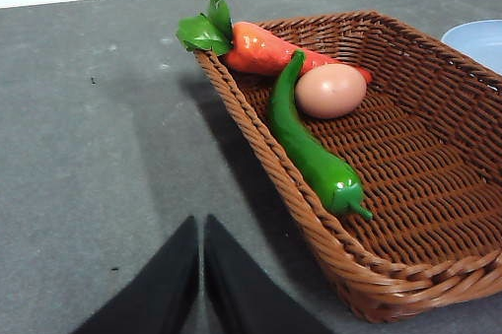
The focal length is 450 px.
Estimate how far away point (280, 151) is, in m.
0.253
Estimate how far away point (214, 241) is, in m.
0.103
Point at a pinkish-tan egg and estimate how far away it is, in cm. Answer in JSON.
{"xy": [331, 90], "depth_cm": 35.2}
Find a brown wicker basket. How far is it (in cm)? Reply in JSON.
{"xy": [431, 179], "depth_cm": 31.1}
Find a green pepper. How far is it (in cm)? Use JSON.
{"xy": [308, 143], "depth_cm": 29.3}
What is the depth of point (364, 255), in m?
0.187
